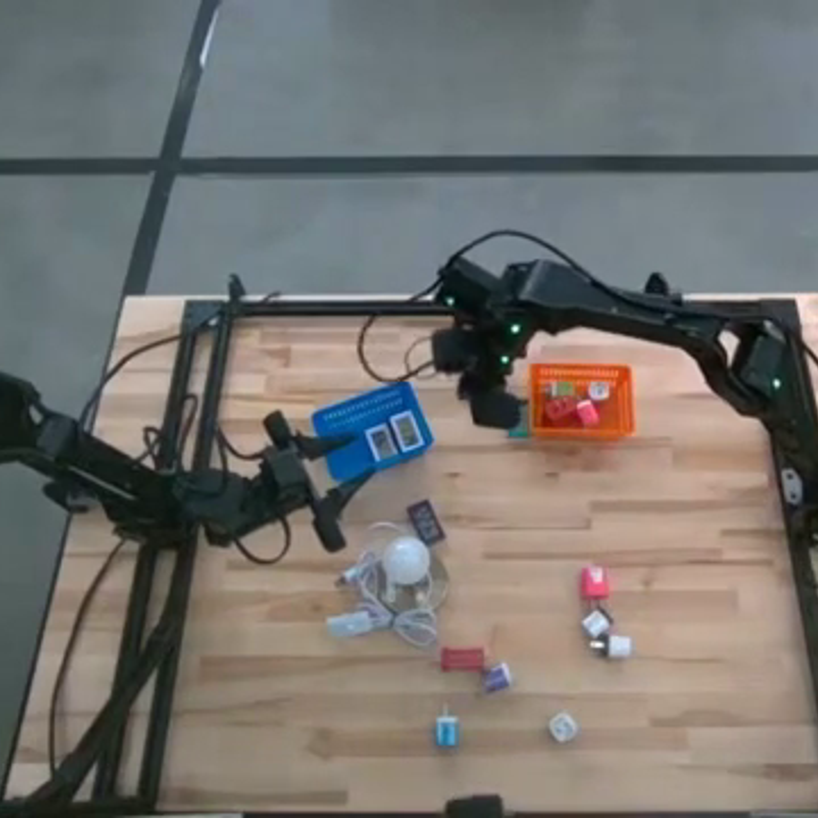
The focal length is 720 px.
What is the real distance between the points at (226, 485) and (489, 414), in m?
0.32
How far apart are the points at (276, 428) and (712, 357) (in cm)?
52.0
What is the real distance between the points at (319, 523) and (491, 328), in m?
0.32
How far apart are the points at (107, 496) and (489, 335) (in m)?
0.49
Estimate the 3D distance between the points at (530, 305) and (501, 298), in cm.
5.3
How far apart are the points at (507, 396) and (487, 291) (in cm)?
14.8
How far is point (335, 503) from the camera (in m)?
0.88
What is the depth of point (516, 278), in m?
0.86
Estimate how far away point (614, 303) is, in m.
0.78
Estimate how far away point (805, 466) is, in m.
0.87
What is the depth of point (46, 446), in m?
0.71
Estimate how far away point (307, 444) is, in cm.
90.0
